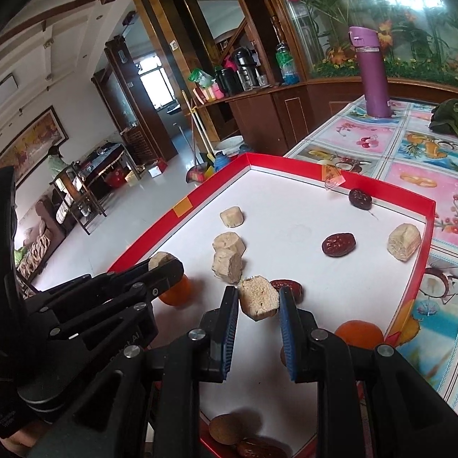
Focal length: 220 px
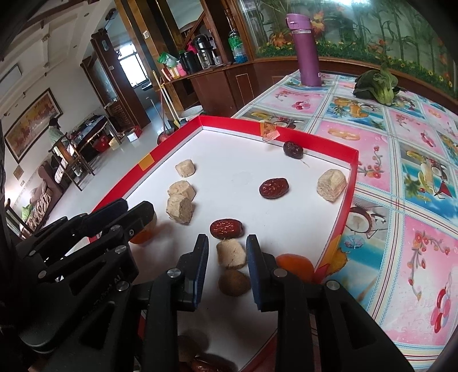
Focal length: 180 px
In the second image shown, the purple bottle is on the right.
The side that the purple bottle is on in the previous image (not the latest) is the right.
